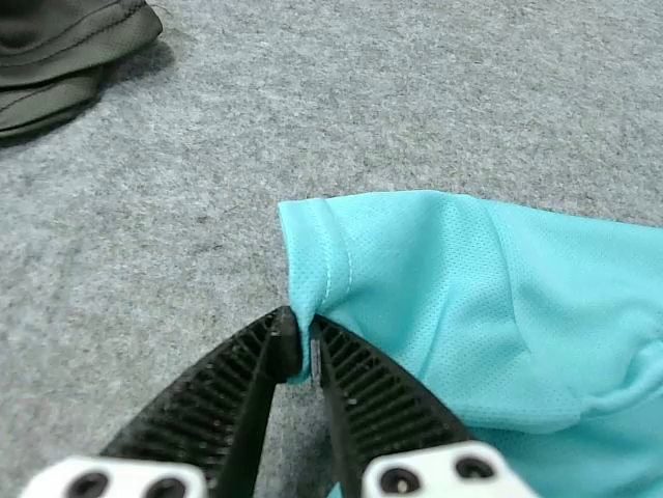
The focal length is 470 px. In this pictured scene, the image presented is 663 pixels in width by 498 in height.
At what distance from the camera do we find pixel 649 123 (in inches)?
9.11

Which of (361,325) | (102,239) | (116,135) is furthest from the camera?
(116,135)

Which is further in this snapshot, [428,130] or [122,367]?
[428,130]

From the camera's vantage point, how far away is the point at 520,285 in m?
0.152

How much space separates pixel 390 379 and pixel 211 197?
12.7cm

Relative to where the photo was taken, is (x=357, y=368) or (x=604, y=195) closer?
(x=357, y=368)

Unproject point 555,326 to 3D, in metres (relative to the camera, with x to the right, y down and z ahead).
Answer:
(0.075, 0.026, 0.150)

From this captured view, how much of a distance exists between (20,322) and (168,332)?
53mm

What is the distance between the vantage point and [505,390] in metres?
0.133

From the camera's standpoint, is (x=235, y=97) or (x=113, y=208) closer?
(x=113, y=208)

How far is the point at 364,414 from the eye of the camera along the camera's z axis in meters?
0.089

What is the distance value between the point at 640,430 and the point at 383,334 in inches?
3.08

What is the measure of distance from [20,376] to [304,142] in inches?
5.64

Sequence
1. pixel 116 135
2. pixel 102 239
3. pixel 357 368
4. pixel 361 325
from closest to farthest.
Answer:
pixel 357 368, pixel 361 325, pixel 102 239, pixel 116 135

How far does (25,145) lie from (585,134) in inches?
10.20

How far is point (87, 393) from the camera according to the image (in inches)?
6.04

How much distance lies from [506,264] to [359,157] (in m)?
0.087

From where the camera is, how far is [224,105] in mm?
231

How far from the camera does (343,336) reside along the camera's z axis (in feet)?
0.375

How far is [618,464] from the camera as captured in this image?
0.132 metres

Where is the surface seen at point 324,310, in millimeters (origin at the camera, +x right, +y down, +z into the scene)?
(2, 19, 131)

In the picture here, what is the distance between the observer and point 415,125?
22.6cm

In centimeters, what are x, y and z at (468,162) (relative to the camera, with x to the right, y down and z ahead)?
(6.8, -3.7, 21.3)
